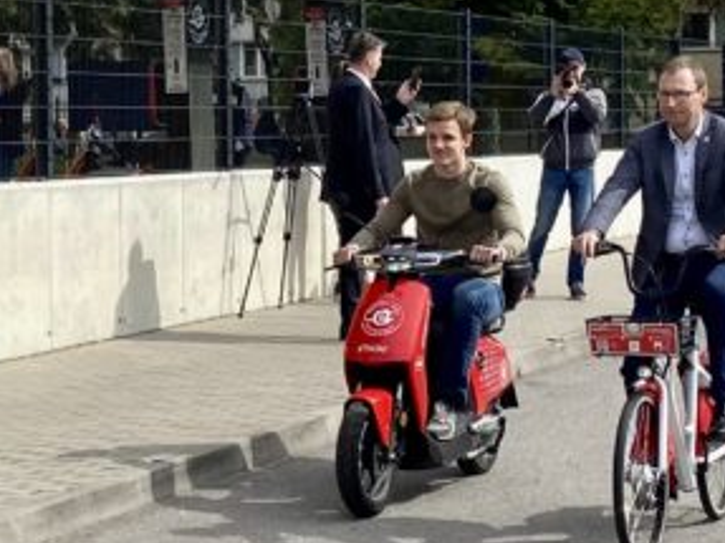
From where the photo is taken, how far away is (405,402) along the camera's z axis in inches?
355

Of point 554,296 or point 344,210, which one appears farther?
point 554,296

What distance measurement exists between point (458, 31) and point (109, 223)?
648 centimetres

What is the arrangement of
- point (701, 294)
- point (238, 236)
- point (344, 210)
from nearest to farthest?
point (701, 294)
point (344, 210)
point (238, 236)

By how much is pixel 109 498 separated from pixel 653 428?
244 cm

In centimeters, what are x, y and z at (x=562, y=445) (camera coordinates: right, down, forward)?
(93, 82, 1065)

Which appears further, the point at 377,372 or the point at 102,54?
the point at 102,54

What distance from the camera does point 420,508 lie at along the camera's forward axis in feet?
29.7

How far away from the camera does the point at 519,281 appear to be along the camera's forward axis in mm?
9442

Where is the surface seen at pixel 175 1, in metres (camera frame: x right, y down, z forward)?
(-1.26, -1.83, 15.47)

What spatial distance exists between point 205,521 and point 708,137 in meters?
2.46

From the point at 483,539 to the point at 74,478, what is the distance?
1.87 meters

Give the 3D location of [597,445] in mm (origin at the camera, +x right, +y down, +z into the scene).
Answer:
(1096, 814, 10599)

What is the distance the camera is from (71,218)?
46.3 ft

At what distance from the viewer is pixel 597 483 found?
950 centimetres

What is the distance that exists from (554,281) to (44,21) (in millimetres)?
6637

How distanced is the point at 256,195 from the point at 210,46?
1253 millimetres

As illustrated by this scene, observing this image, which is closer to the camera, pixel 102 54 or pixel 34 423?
pixel 34 423

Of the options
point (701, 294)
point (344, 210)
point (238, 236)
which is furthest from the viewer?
point (238, 236)

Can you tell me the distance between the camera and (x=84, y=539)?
28.3 feet

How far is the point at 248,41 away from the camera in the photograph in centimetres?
1648

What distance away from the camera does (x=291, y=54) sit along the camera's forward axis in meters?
17.2

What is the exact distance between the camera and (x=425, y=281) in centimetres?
922
